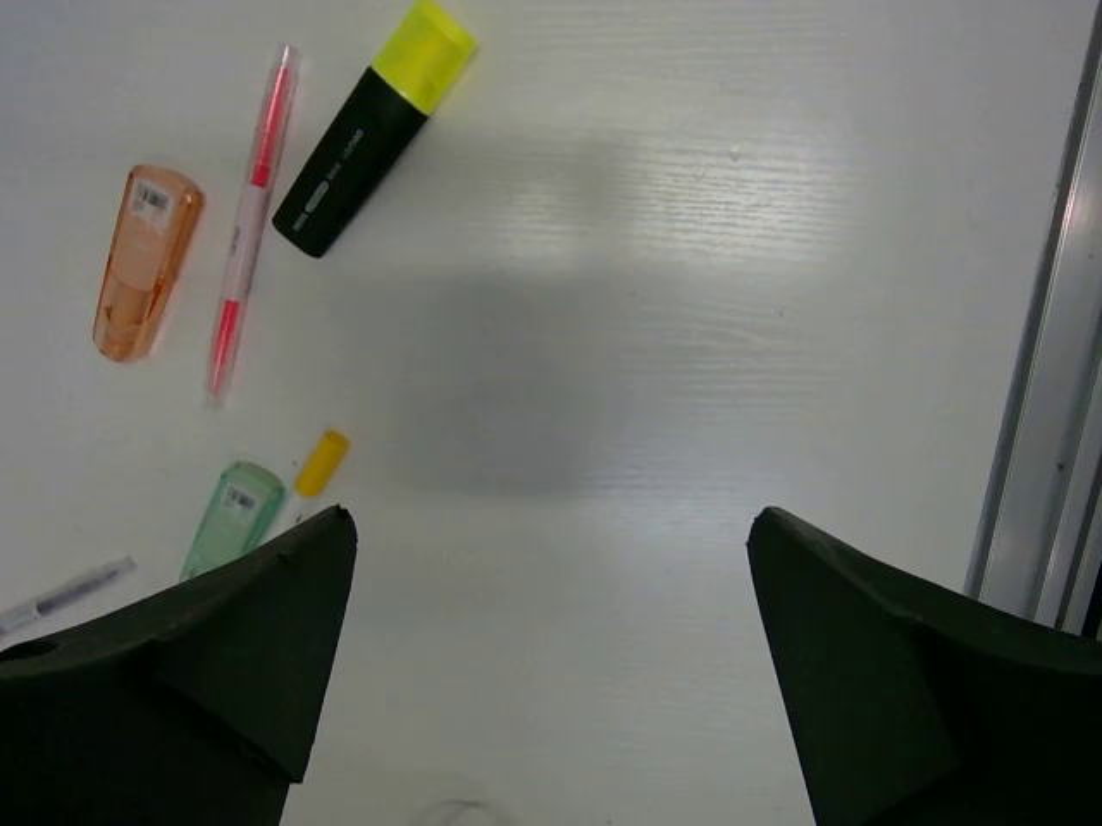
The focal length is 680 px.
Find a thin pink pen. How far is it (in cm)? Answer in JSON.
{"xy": [250, 215], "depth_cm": 27.1}
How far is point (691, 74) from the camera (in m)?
0.25
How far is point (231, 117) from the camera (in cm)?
26.4
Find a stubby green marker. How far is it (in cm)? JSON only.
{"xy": [231, 517], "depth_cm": 30.5}
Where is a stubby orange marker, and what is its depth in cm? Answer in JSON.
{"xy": [148, 258], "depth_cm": 27.2}
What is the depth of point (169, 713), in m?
0.08
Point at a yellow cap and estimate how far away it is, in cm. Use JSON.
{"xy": [424, 59], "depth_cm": 24.3}
